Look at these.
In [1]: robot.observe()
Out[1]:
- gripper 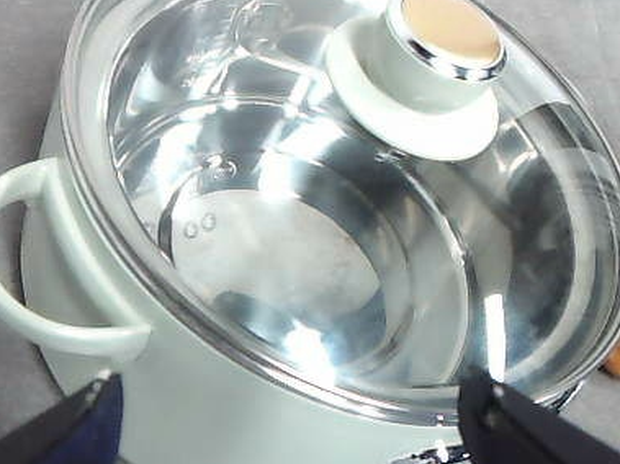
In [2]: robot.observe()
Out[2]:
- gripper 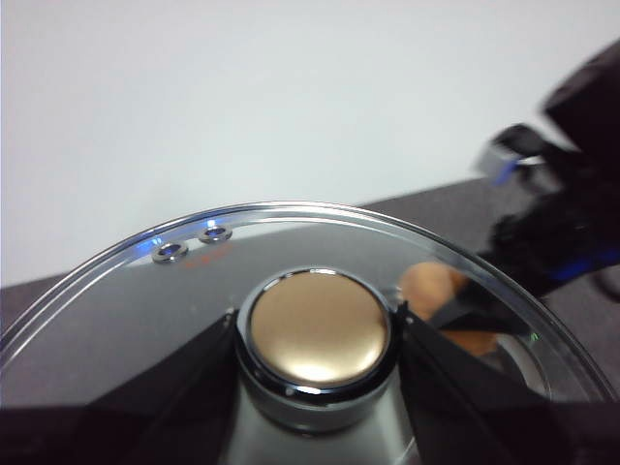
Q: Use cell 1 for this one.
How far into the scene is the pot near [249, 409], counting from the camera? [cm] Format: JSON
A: {"result_cm": 23.6}
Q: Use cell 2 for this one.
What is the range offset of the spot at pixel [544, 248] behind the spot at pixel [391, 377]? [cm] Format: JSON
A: {"result_cm": 18.6}
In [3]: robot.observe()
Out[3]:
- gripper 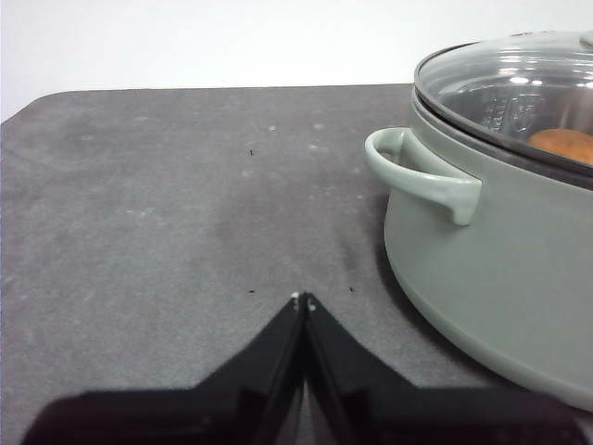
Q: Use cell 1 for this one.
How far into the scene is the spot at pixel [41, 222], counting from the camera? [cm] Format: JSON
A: {"result_cm": 26.3}
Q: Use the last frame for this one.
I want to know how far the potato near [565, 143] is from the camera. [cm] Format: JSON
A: {"result_cm": 27.2}
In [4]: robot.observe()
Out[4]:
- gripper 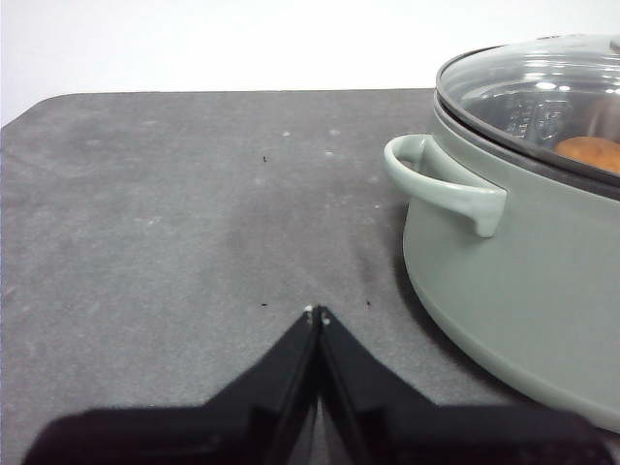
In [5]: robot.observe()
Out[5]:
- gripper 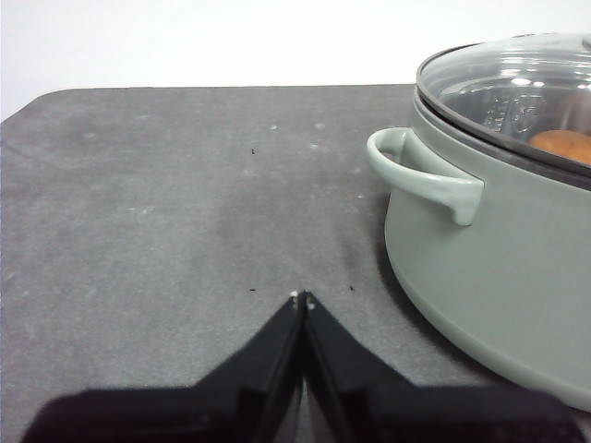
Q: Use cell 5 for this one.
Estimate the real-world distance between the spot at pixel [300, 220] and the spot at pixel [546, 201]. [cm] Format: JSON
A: {"result_cm": 23.1}
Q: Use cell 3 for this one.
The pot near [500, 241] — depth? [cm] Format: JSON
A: {"result_cm": 19.5}
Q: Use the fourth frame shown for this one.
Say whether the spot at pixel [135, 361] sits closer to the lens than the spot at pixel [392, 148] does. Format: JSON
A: {"result": false}
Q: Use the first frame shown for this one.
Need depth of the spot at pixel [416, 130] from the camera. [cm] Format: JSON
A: {"result_cm": 25.5}
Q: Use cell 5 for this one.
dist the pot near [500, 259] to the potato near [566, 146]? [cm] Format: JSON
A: {"result_cm": 12.3}
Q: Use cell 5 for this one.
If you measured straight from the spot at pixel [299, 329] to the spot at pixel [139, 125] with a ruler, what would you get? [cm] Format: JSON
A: {"result_cm": 53.5}
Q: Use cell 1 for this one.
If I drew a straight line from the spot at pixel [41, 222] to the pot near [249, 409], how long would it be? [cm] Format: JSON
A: {"result_cm": 10.0}
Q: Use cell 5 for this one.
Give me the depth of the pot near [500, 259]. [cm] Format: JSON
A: {"result_cm": 19.9}
